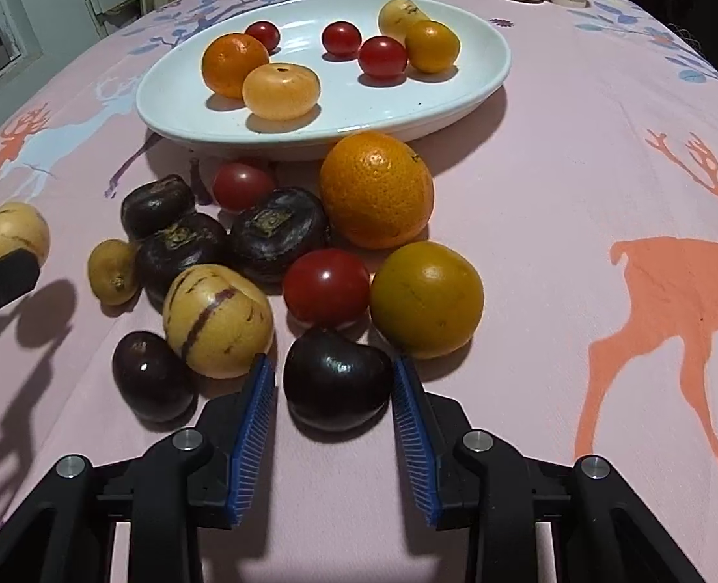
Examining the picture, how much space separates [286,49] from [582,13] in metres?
0.381

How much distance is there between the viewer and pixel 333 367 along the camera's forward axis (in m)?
0.113

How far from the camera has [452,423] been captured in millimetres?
88

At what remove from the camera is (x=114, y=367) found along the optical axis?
120 millimetres

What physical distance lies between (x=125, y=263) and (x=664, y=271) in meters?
0.240

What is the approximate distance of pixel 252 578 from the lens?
9.7 centimetres

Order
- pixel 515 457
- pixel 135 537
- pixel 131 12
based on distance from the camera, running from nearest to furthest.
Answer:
1. pixel 135 537
2. pixel 515 457
3. pixel 131 12

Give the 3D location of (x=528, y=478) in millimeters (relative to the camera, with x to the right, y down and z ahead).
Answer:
(33, 37, 67)

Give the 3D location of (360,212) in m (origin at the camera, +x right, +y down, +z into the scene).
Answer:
(0.001, -0.028, 0.143)

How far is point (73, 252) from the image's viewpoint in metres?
0.185

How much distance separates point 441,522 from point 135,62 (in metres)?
0.500

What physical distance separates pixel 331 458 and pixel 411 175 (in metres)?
0.102

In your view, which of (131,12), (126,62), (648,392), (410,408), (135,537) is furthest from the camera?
(131,12)

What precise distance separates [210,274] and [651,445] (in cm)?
16.4

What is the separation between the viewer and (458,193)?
0.603 ft

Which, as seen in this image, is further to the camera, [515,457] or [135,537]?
[515,457]

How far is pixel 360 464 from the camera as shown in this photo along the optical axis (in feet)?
0.389

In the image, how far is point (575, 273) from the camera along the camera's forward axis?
5.95 inches

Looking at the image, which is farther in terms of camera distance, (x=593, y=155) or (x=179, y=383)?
(x=593, y=155)

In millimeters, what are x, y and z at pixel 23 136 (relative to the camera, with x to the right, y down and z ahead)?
(-345, -154, 281)

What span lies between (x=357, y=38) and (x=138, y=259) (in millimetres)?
224

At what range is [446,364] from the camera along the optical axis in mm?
136

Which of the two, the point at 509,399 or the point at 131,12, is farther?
the point at 131,12
